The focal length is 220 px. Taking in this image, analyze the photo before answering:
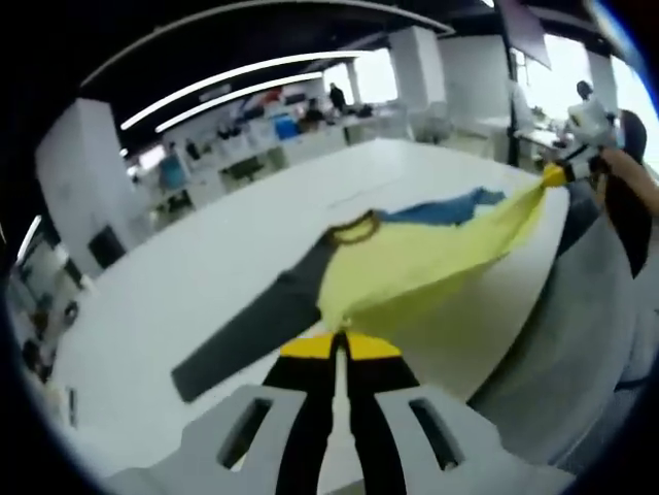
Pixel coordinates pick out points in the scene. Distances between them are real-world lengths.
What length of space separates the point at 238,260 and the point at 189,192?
198.2 centimetres

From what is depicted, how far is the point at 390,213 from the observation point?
53.5 centimetres

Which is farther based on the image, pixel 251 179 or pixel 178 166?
pixel 251 179

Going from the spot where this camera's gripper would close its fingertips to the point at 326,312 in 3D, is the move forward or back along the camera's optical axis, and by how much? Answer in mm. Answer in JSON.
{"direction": "forward", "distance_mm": 214}

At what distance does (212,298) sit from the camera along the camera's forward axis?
41.8cm

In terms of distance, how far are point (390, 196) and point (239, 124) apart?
18.883 feet

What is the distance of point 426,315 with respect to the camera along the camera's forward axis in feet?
0.96

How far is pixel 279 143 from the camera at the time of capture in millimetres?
2243

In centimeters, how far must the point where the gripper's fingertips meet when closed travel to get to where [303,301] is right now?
25.8

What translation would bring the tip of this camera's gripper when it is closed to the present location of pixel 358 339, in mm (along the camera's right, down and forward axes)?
(13, -3, -26)

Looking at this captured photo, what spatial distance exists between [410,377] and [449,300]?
0.28 m

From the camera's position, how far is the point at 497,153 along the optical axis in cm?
174.5

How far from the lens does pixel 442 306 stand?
29.9 cm

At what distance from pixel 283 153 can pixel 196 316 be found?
7.512ft

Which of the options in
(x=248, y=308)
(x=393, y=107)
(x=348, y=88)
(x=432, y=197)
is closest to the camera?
(x=248, y=308)

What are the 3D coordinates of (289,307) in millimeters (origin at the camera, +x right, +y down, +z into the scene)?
(-83, 115, 364)

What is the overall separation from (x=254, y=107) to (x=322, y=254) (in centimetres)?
584.4

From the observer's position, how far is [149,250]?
0.72 meters

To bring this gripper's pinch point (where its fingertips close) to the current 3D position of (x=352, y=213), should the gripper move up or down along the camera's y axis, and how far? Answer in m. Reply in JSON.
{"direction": "up", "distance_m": 0.125}

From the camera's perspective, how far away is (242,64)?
3229 mm

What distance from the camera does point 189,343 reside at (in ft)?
1.05

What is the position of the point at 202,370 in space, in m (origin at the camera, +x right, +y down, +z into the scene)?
(-0.228, 0.218, 0.270)

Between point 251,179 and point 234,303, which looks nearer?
point 234,303

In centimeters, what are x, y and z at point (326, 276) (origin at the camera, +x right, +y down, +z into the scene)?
(-2.0, 6.6, 40.8)

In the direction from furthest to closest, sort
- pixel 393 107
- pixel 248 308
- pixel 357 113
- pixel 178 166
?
1. pixel 357 113
2. pixel 393 107
3. pixel 178 166
4. pixel 248 308

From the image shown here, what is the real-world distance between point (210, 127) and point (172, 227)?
219.71 inches

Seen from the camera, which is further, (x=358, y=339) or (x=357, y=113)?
(x=357, y=113)
